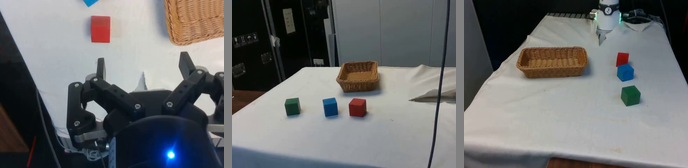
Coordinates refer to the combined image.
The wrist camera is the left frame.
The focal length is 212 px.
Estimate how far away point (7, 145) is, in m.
1.024
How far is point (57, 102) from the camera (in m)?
0.805
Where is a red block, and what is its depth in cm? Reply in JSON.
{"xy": [100, 28], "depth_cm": 52.9}
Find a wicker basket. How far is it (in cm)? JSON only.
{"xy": [190, 21], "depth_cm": 55.5}
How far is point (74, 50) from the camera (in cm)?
63.8
